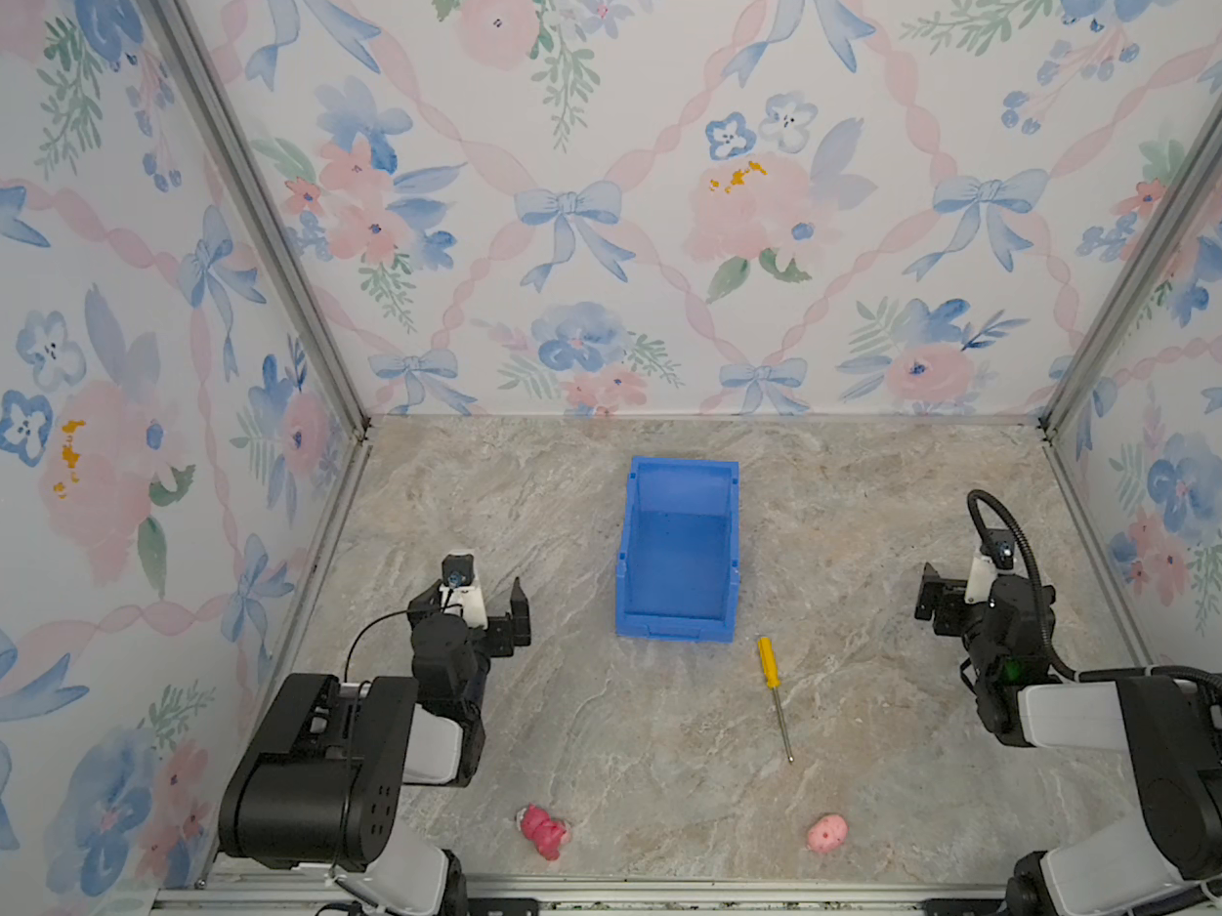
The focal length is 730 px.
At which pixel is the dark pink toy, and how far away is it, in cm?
(549, 835), 79.0 cm
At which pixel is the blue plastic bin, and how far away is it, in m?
(681, 549), 1.072 m
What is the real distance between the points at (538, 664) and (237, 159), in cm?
72.3
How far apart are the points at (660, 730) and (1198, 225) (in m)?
0.938
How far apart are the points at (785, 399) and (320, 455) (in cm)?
76.8
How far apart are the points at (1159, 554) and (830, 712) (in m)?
0.521
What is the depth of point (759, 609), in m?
1.003
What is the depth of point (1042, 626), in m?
0.694
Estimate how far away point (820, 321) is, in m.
1.112
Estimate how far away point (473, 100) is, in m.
0.873
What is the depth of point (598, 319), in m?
1.109
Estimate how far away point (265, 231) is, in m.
0.953
